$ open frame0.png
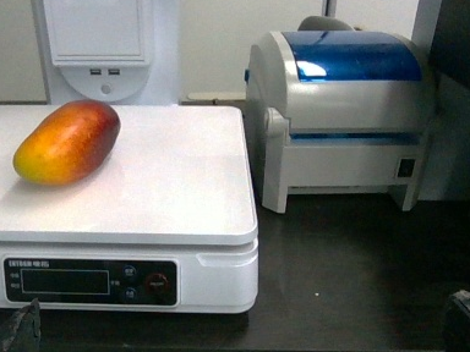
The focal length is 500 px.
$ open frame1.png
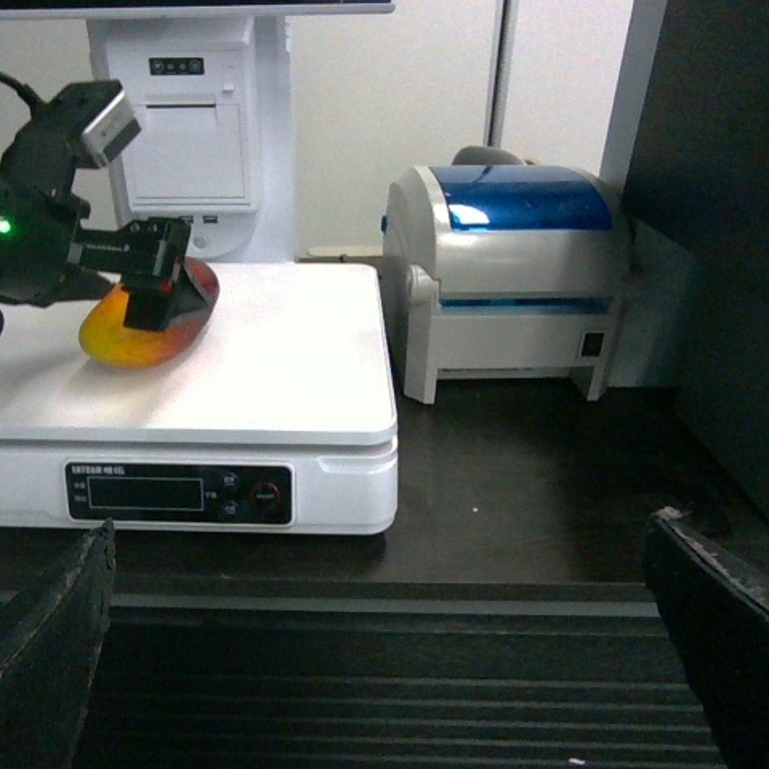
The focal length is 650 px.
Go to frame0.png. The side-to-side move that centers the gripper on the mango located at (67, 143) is 11.3 centimetres to the left.
